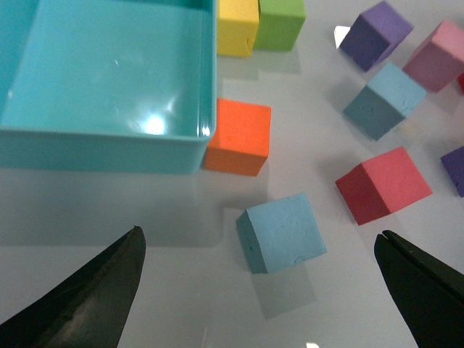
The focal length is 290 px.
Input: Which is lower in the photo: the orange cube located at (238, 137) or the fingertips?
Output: the fingertips
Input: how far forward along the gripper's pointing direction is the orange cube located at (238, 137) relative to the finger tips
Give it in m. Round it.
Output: roughly 0.19 m
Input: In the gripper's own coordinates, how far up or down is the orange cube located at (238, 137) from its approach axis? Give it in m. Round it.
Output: down by 0.04 m
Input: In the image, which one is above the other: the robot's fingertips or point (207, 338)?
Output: the robot's fingertips
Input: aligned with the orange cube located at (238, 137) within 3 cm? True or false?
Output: false
